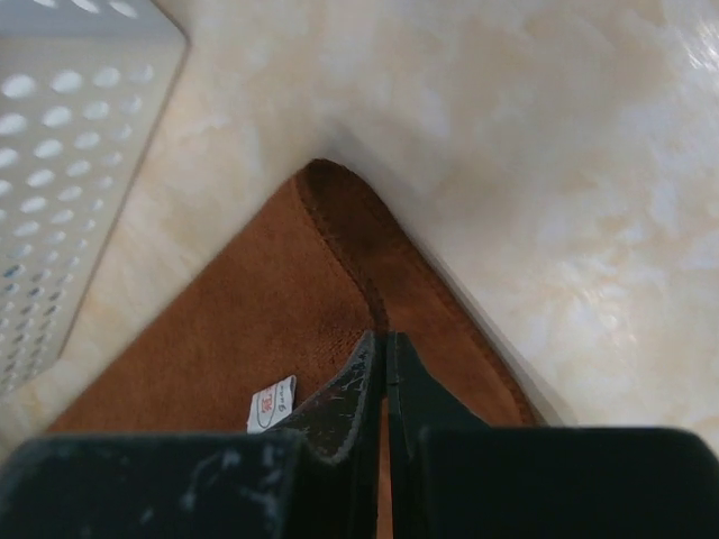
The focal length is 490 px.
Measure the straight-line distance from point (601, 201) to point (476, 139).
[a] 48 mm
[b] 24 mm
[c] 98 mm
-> a
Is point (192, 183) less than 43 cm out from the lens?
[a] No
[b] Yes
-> b
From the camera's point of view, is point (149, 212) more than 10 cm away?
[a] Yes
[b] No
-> a
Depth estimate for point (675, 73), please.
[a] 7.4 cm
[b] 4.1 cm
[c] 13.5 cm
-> c
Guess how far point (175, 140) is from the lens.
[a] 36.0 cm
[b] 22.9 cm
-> b
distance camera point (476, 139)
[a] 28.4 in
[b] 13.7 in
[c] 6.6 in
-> c
